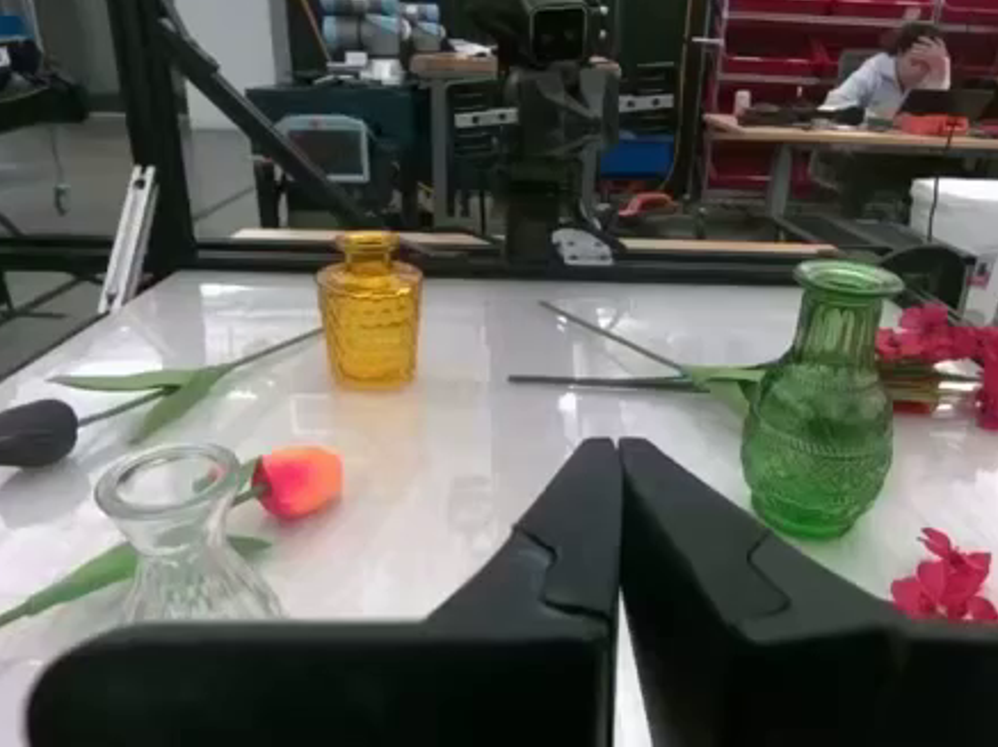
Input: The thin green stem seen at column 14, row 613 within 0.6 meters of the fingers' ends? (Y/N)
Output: Y
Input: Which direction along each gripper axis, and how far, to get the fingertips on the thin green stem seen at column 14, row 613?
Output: left 0.223 meters, down 0.147 meters and forward 0.136 meters
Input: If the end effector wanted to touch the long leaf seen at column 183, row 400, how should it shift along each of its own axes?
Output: left 0.244 meters, down 0.145 meters and forward 0.326 meters
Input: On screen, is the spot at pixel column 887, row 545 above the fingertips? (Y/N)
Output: N
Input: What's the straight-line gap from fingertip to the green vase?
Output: 0.264 meters
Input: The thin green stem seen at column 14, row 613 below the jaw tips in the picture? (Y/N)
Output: Y
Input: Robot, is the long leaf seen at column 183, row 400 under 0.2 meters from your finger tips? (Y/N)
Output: N
